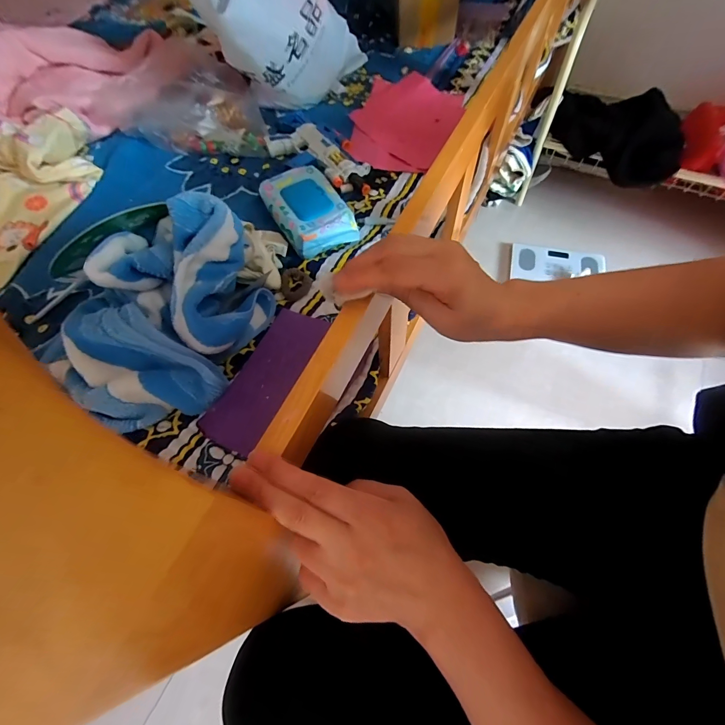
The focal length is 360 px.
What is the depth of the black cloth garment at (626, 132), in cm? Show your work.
Edge pixels: (550, 133), (683, 133)
Actual size ≈ 33.9 cm
Apparent size = 683 - 550 = 133 px
Depth = focal length * actual size / apparent size = 360 * 33.9 / 133 = 91.8 cm
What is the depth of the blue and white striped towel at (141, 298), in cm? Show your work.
Edge pixels: (232, 211), (90, 414)
Actual size ≈ 30.6 cm
Apparent size = sqrt((232 - 90)^2 + (414 - 211)^2) = 248 px
Depth = focal length * actual size / apparent size = 360 * 30.6 / 248 = 44.4 cm
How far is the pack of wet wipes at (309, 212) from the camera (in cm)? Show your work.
Edge pixels: (285, 171), (334, 249)
Actual size ≈ 15.2 cm
Apparent size = sqrt((334 - 285)^2 + (249 - 171)^2) = 92 px
Depth = focal length * actual size / apparent size = 360 * 15.2 / 92 = 59.5 cm
